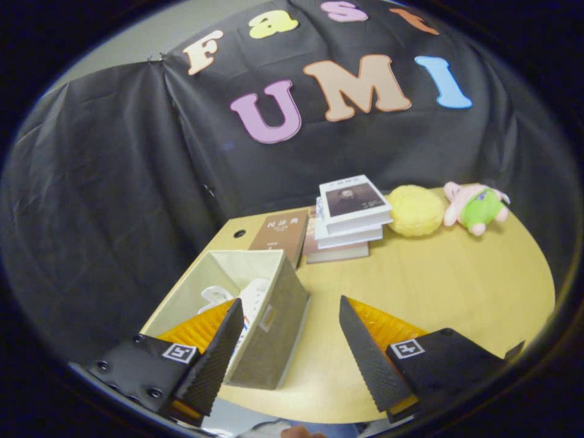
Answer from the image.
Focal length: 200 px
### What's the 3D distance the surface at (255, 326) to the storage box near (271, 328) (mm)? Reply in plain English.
I'd say 45 mm.

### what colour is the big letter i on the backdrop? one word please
blue

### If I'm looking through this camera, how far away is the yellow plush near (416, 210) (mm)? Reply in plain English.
The depth is 428 mm.

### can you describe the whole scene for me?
a gripper with two black and orange jaws is reaching over a light wooden table holding an open box, some books and a couple of soft toys. behind it hangs a black cloth with colourful letters spelling "fast umi".

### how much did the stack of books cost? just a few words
can't tell from the photo

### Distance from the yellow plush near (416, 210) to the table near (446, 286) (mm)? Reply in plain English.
225 mm or so.

